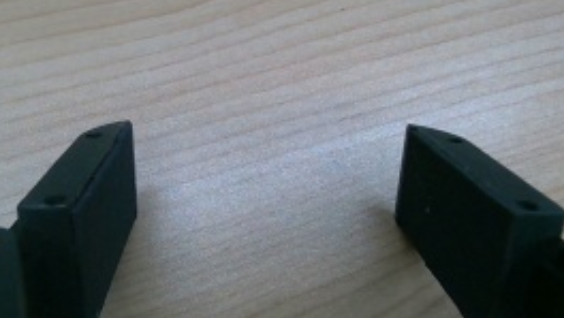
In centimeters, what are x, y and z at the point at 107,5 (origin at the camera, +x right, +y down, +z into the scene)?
(-5.3, -4.7, 13.3)

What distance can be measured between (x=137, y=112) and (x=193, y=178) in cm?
2.4

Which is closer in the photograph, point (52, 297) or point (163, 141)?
point (52, 297)

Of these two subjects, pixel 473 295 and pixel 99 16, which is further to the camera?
pixel 99 16

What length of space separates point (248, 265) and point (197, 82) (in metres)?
0.051

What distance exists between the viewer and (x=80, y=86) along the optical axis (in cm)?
11.9

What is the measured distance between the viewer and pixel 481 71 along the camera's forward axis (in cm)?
13.7

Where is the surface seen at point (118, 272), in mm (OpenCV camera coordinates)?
(-36, 25, 101)

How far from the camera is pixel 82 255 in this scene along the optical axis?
6.4 cm

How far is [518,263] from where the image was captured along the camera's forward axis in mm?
71

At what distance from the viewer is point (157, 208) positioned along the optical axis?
108mm

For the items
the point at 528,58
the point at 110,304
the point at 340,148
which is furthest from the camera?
the point at 528,58

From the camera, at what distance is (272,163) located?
0.382 feet

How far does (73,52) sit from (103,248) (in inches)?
2.91

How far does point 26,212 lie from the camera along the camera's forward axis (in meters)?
0.060

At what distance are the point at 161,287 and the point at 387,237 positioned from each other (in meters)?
0.053

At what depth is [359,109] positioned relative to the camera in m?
0.126

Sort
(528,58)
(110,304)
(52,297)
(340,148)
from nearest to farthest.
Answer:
(52,297)
(110,304)
(340,148)
(528,58)

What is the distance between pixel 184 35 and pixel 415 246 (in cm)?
8.3

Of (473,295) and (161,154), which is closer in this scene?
(473,295)

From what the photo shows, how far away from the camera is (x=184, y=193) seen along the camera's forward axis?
0.361 feet

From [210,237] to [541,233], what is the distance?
0.064 metres

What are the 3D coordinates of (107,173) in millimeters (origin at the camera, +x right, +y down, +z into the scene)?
(-29, 3, 75)
